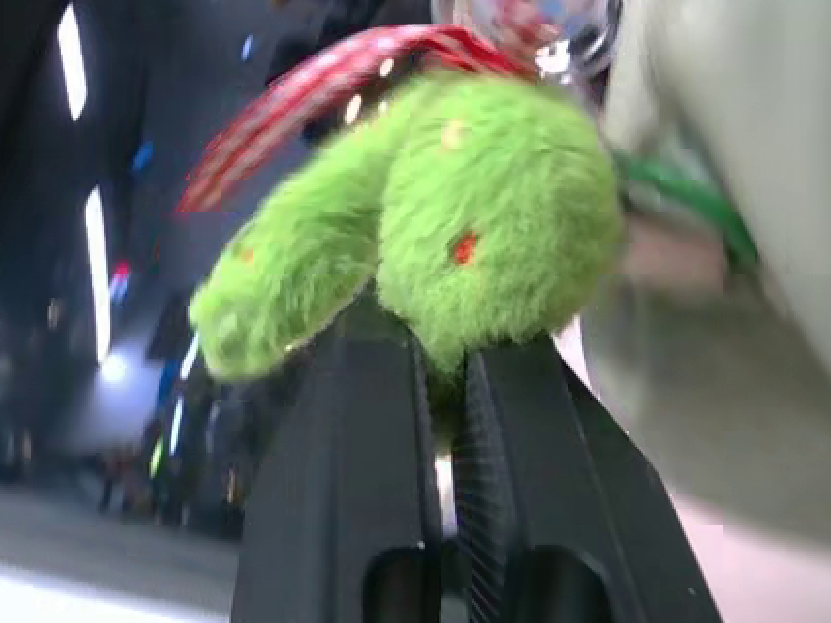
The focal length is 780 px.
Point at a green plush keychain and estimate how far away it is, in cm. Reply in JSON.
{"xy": [471, 194], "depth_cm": 8.1}
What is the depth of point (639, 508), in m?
0.065
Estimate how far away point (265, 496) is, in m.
0.065
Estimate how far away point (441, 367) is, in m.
0.079
